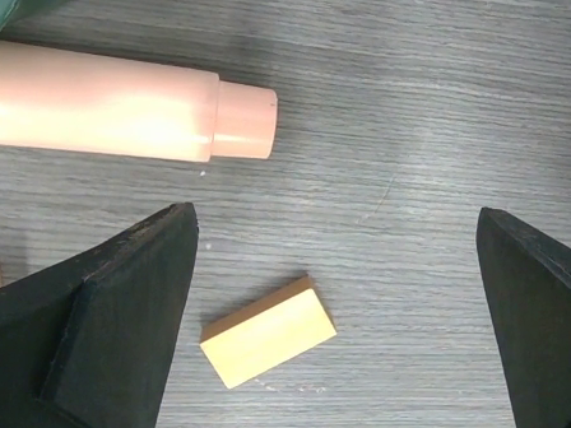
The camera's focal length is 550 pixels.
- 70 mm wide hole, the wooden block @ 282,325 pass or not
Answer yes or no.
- Yes.
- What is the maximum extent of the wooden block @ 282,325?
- Approximately 49 mm.
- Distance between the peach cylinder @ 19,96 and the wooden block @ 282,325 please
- Approximately 126 mm.
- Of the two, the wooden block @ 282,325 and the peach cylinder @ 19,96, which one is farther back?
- The wooden block.
